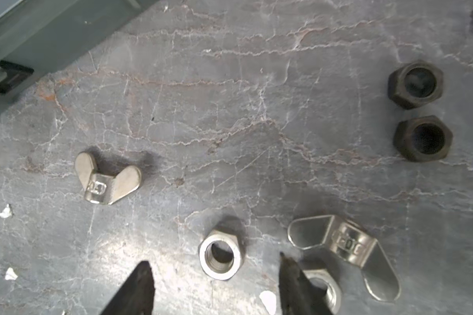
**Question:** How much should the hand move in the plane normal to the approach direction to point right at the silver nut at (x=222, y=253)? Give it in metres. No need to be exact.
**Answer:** right 0.01 / down 0.05

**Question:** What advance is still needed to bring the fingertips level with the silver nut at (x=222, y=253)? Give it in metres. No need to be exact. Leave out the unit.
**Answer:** 0.05

